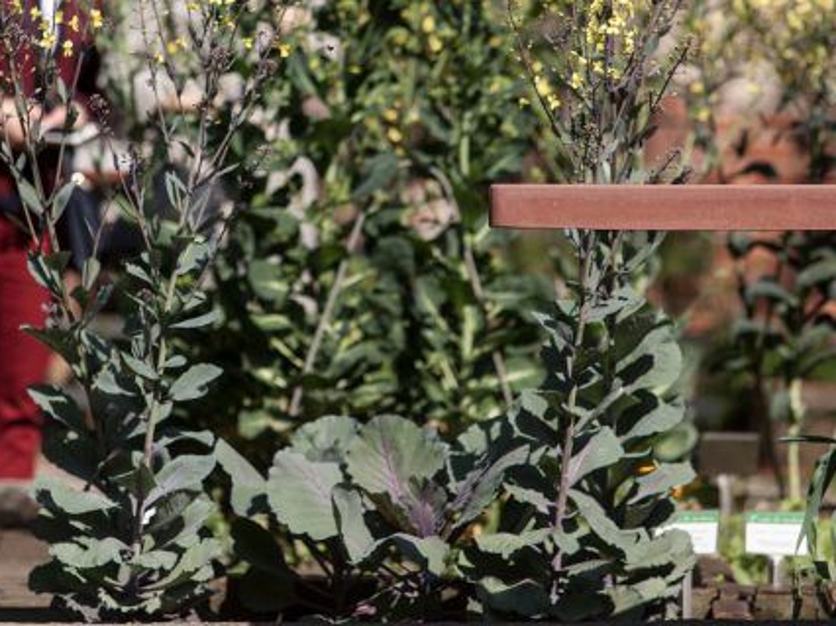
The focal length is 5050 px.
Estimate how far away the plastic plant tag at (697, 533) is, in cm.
1012.5
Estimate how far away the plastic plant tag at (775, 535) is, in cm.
1041.4
